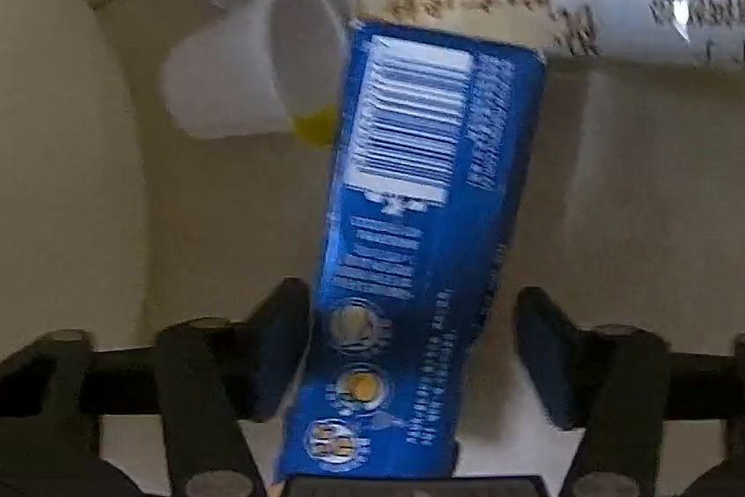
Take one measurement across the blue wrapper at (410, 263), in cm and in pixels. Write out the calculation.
Physical size ≈ 3.5 cm
Edges: (324, 248), (498, 279)
Size in the image = √((498 - 324)² + (279 - 248)²) = 177 px
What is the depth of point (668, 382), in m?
0.079
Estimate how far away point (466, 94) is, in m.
0.117
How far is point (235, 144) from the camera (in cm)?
18.8
